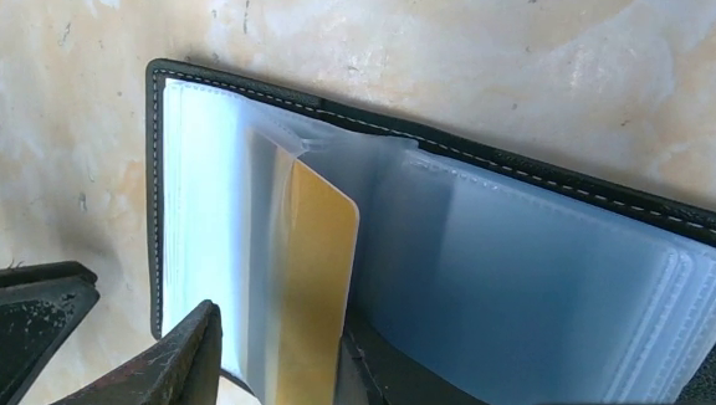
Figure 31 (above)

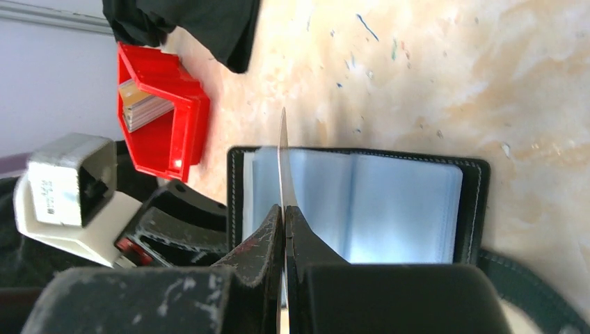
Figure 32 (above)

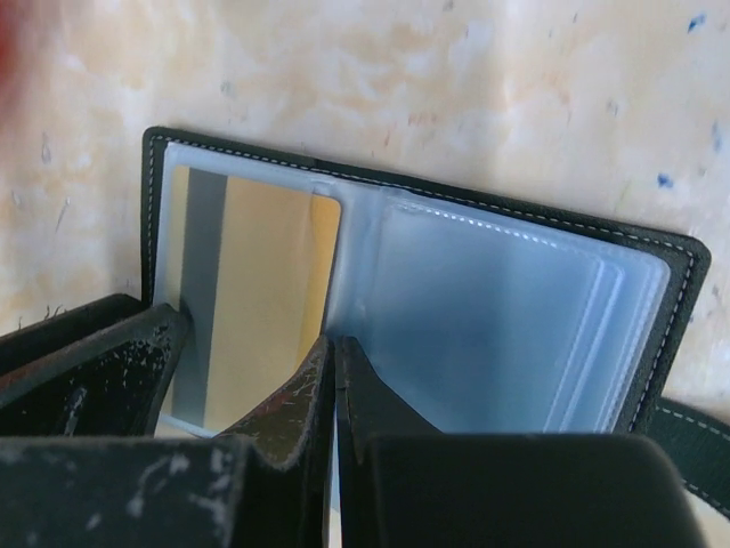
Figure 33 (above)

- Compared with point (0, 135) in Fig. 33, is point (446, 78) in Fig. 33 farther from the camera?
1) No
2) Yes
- 1
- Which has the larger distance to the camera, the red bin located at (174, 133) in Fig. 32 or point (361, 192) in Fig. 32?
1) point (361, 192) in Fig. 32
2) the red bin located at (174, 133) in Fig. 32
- 2
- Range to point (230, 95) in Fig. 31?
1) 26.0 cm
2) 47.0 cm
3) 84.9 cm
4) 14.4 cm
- 4
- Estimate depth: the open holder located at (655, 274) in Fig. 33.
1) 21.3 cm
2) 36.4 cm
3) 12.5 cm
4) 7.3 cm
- 3
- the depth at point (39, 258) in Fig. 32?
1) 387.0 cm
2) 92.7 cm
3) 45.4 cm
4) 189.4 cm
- 3
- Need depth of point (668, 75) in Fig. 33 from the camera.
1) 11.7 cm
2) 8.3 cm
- 1
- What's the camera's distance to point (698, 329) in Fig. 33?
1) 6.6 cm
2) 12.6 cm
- 2
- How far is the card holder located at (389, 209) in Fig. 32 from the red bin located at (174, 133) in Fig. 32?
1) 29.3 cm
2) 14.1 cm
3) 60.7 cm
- 1
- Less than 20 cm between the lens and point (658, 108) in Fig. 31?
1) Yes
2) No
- 1
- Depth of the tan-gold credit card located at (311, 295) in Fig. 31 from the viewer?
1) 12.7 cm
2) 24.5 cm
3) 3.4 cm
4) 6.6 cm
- 1
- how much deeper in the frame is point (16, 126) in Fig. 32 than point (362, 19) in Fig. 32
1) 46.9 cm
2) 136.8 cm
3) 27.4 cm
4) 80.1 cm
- 1
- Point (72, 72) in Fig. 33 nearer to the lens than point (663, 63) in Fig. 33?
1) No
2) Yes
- 1
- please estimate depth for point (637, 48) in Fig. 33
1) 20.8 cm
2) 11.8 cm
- 2
